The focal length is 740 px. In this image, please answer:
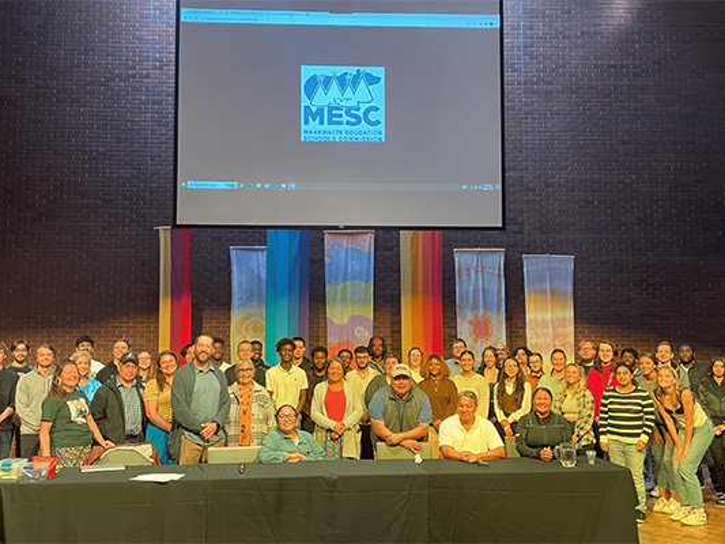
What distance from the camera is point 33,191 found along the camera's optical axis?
9371 mm

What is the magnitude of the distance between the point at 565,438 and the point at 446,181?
421 cm

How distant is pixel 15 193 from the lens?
9.34 m

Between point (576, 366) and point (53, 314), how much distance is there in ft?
20.9

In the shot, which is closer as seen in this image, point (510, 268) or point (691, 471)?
point (691, 471)

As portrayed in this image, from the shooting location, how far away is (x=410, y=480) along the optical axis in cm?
440

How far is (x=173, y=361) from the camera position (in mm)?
6535

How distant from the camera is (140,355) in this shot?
720cm

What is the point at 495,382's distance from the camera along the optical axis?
25.3 feet

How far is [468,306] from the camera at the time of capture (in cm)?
956

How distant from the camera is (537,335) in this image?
31.4 ft

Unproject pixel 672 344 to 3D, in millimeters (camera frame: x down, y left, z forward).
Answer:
(968, -4127, 9809)

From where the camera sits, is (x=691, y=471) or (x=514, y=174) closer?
(x=691, y=471)

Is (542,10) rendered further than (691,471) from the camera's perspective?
Yes

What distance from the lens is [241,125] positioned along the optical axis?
8546 mm

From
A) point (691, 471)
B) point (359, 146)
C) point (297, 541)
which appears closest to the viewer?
point (297, 541)

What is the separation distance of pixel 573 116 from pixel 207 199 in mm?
5028

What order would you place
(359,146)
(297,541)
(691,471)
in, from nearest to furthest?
(297,541)
(691,471)
(359,146)

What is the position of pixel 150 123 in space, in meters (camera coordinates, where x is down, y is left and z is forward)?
(-1.92, 2.74, 9.54)

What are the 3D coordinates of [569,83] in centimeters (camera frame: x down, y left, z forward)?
(-255, -280, 997)

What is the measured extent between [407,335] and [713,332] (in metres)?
4.17

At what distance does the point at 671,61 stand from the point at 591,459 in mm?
7243

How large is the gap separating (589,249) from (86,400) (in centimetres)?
686
